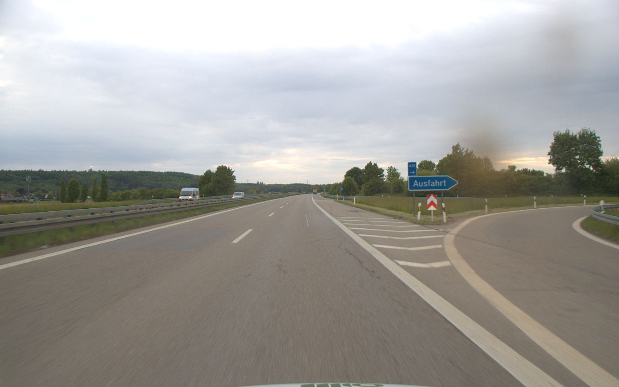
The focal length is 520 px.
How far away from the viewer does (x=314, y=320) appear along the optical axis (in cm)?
625

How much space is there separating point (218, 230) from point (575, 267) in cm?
1326

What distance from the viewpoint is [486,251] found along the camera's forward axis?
13704 mm

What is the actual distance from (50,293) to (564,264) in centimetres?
997

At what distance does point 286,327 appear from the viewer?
589 cm

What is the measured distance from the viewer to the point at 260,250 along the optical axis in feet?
44.7

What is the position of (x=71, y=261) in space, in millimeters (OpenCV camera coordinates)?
(-5304, 1472, 11333)

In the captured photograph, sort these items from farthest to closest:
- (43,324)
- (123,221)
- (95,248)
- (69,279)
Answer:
(123,221) > (95,248) > (69,279) > (43,324)

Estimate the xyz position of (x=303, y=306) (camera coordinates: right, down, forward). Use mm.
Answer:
(-150, 1487, 7009)

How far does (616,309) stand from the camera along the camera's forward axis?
6825 millimetres

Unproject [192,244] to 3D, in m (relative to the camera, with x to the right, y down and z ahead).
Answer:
(-3.50, 1.48, 14.91)

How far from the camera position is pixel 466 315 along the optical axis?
21.5ft

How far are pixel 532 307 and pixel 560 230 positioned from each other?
1711 cm

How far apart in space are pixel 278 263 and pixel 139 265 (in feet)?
9.42

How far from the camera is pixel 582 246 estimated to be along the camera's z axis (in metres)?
15.5

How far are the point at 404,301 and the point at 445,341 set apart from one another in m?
1.85

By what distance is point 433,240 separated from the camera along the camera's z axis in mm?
16673

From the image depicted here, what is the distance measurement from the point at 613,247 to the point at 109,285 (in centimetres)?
1393

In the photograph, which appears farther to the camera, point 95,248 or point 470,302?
point 95,248

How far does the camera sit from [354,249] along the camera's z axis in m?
14.1

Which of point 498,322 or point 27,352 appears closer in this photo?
point 27,352

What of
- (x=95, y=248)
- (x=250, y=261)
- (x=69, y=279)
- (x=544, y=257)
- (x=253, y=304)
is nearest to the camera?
(x=253, y=304)
